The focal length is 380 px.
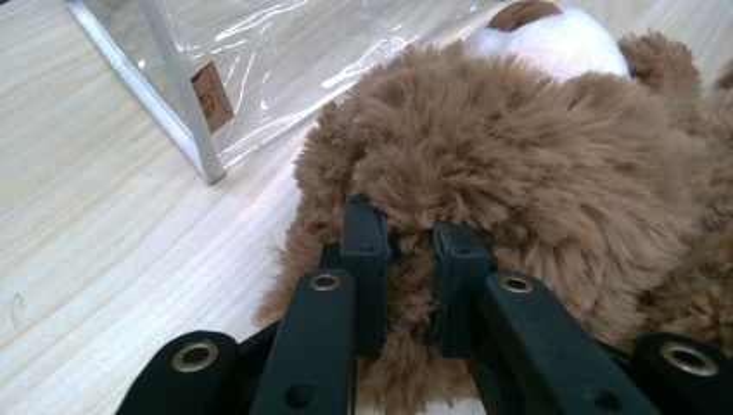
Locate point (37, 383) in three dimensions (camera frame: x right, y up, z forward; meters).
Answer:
(-0.141, -0.075, 0.160)

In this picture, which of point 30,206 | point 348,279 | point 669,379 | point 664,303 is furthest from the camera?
point 30,206

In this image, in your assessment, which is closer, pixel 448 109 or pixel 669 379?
pixel 669 379

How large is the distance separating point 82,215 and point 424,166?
19.4 centimetres

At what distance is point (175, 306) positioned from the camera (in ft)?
0.574

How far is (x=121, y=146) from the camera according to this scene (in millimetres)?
216

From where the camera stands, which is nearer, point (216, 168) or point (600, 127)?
point (600, 127)

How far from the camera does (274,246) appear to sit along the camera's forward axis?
0.594 feet

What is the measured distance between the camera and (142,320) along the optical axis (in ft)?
0.564

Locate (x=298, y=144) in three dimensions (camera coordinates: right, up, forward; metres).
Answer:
(-0.039, 0.037, 0.216)

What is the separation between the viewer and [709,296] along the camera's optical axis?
0.292 ft

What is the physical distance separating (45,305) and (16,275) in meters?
0.024

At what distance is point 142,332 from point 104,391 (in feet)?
0.085

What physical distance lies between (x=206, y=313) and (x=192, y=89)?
102mm

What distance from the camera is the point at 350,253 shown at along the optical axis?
7.8 centimetres

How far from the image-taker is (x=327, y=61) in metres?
0.246

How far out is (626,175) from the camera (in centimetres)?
9.1
